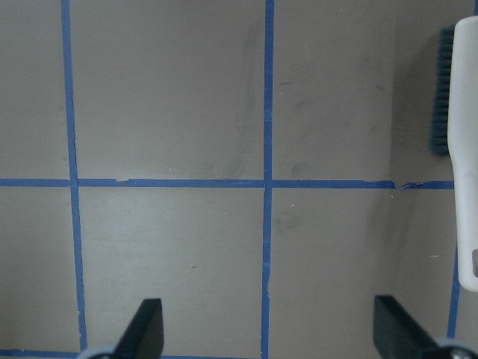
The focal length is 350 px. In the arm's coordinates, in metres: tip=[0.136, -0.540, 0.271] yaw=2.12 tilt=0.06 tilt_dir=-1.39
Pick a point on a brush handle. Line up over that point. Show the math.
Brush handle: pixel (464, 81)
Spot straight below the gripper: (263, 210)
Offset right in the picture: about 0.207 m
Offset up in the picture: about 0.142 m
Picture right, in the arm's axes = (cos(yaw), sin(yaw)) = (cos(2.12), sin(2.12)) = (-0.522, 0.853)
Picture up, in the arm's axes = (-sin(yaw), cos(yaw)) = (-0.853, -0.522)
Move = offset right * picture right + offset up * picture up = 0.207 * (-0.522, 0.853) + 0.142 * (-0.853, -0.522) = (-0.229, 0.102) m
Target = tip + move = (0.136, -0.540) + (-0.229, 0.102) = (-0.093, -0.438) m
Length of the move = sqrt((-0.229)^2 + 0.102^2) = 0.251 m
Lined up already (within 0.02 m)? 0.251 >= 0.02, so no
